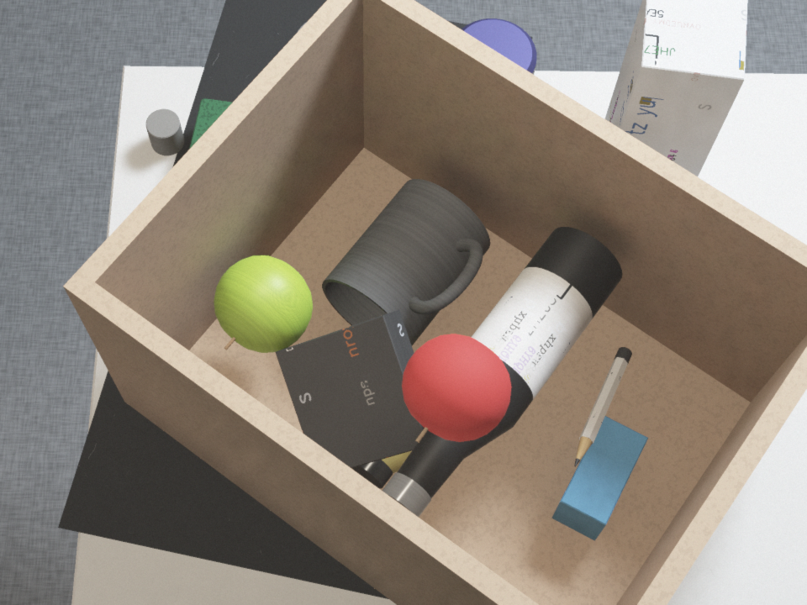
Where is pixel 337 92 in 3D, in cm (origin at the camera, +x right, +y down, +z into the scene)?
(-4.9, -15.4, 97.0)

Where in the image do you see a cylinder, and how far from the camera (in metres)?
(165, 132), 1.066 metres

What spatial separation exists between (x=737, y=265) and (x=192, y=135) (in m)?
0.473

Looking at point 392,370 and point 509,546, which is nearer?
point 392,370

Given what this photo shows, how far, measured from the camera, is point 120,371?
3.003 feet

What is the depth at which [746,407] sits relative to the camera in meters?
1.015

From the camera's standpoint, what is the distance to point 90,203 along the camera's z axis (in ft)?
6.346

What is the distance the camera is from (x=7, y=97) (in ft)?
6.565

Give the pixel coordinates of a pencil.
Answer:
(603, 402)

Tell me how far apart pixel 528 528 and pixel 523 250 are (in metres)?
0.226

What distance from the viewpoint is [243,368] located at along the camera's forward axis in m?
1.018

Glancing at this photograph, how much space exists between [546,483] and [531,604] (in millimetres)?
255

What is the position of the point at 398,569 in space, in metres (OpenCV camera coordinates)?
(-0.003, 0.170, 0.840)

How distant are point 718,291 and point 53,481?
112.7 centimetres

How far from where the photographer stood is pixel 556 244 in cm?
92.6

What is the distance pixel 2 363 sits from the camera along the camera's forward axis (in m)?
1.834

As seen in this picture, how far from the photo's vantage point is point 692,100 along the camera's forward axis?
944 mm

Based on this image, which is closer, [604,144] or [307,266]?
[604,144]

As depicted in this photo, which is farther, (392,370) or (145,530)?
(145,530)
